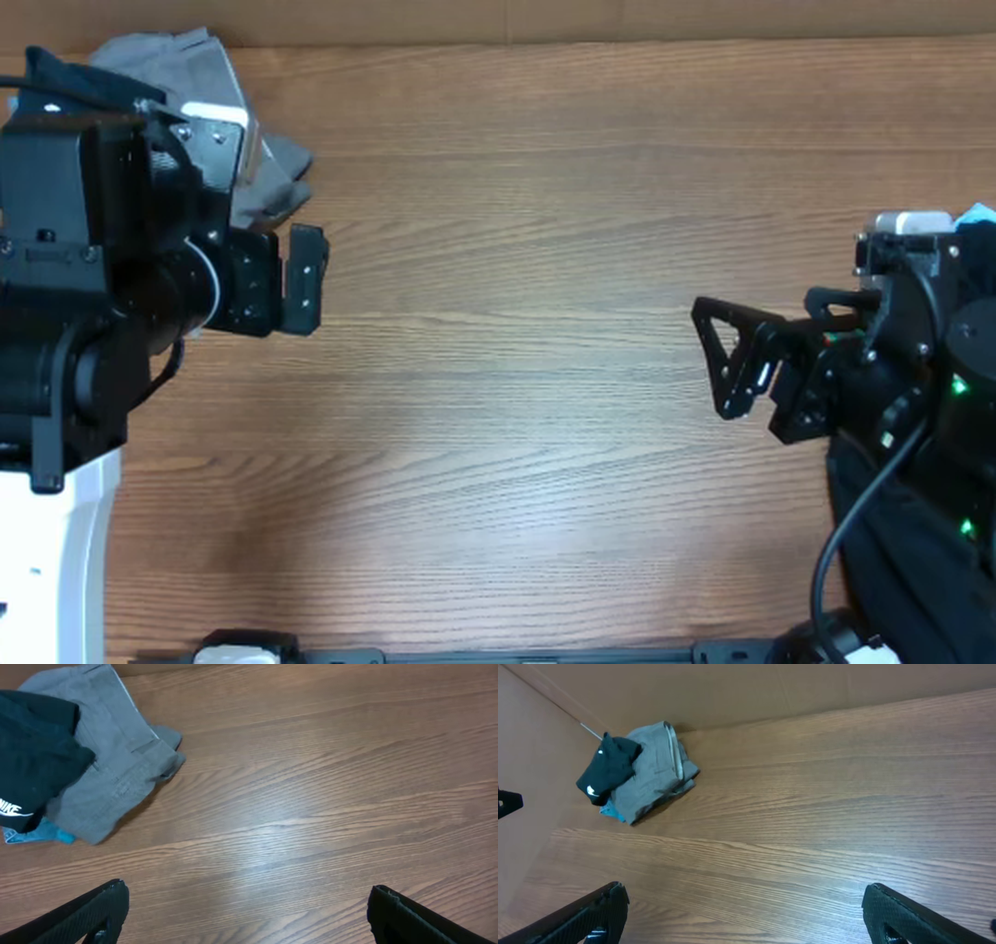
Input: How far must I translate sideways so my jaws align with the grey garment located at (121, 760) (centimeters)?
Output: To line the gripper up with the grey garment located at (121, 760), it needs to move 20.2 centimeters left.
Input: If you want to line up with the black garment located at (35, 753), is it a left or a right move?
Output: Horizontally, the black garment located at (35, 753) is offset from the gripper to the left.
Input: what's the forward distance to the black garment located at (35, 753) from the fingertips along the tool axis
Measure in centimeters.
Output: The gripper's remaining advance to be level with the black garment located at (35, 753) is 26.5 centimeters.
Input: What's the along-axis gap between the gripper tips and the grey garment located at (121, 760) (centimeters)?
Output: To be level with the grey garment located at (121, 760), the gripper must still advance 31.3 centimeters.
